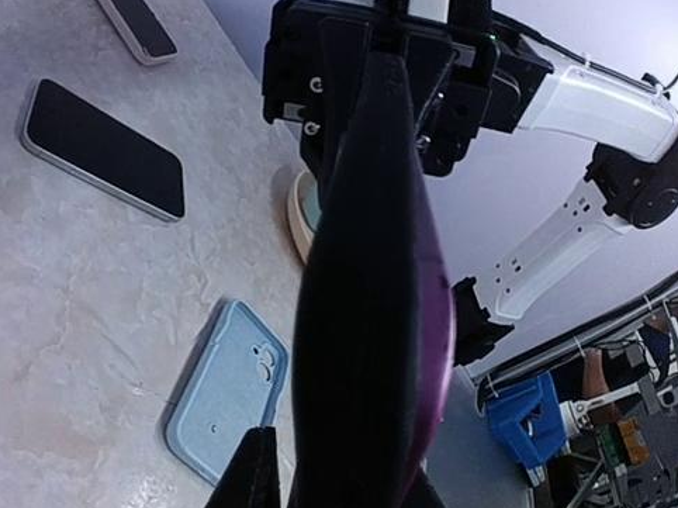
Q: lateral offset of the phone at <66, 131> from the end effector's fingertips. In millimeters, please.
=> From here, 174 mm left.
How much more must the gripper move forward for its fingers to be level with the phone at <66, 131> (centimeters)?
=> Estimated 24.7 cm.
